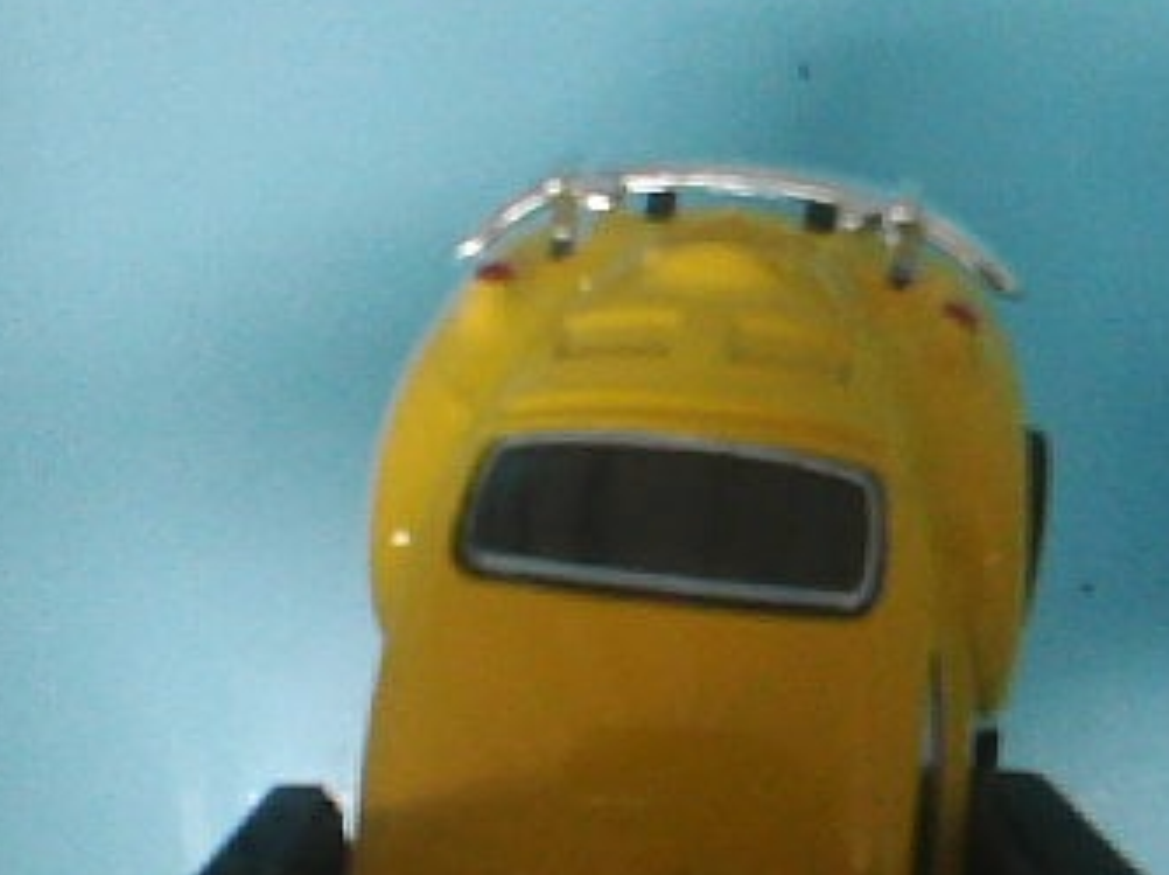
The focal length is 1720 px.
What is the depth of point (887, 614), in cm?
10.3
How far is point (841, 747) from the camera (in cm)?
10.0
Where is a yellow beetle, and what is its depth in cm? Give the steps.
Pixel: (712, 484)
Opposite edges: (364, 773), (960, 827)
Span in pixels = √((960 - 364)² + (827 - 773)²) = 598 px
True span ≈ 3.6 cm
Depth = focal length · true span / span in pixels = 1720 · 3.6 / 598 = 10.4 cm
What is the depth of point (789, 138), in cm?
19.5
